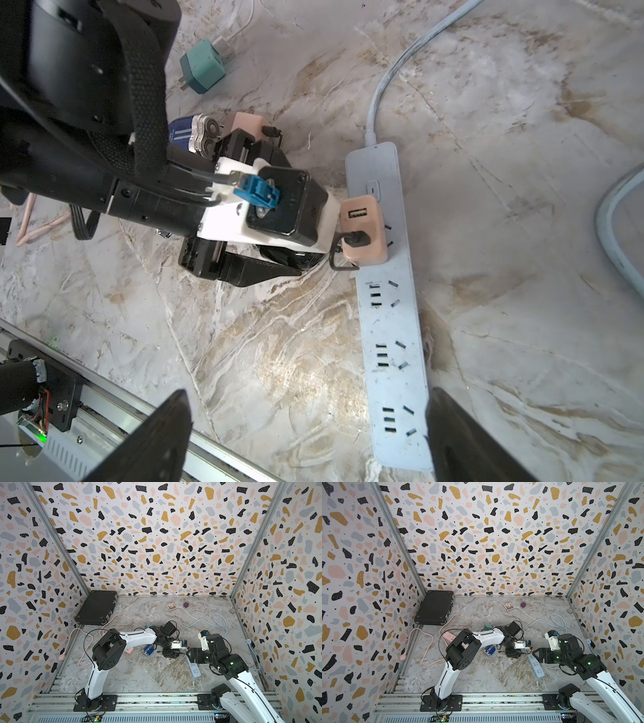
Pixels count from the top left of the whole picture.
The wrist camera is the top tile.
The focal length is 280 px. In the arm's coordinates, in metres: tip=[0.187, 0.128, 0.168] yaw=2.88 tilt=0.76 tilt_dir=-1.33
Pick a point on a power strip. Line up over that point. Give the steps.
Power strip: at (390, 343)
Spot straight below the gripper: (381, 347)
Error right in the picture ≈ 0.007 m
Error up in the picture ≈ 0.003 m
Picture right, in the arm's axes = (cos(yaw), sin(yaw)) = (cos(2.88), sin(2.88)) = (-0.966, 0.259)
Picture up, in the arm's axes = (-sin(yaw), cos(yaw)) = (-0.259, -0.966)
Move = error right × picture right + error up × picture up = 0.007 × (-0.966, 0.259) + 0.003 × (-0.259, -0.966) = (-0.008, -0.001) m
Target = tip + move = (0.187, 0.128) + (-0.008, -0.001) = (0.179, 0.127) m
Length of the move = √((-0.008)² + (-0.001)²) = 0.008 m
Lined up already (within 0.02 m)? 0.008 < 0.02, so yes
